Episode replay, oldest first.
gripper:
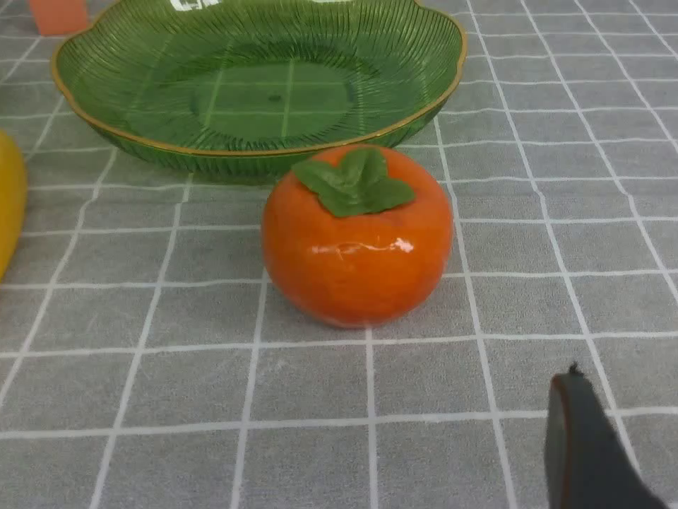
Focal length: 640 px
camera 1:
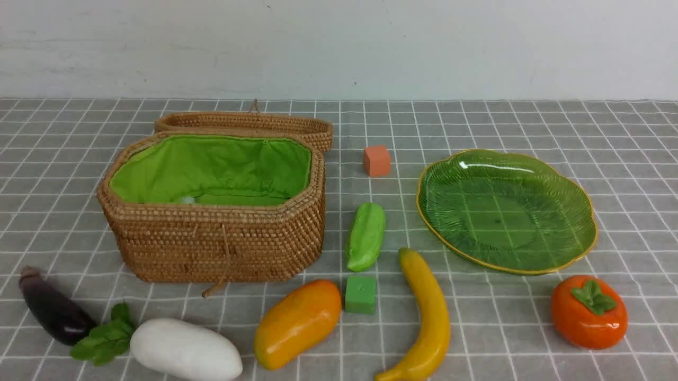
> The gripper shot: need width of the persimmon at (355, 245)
roughly 78 mm
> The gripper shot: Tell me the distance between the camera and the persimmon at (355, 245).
roughly 242 mm
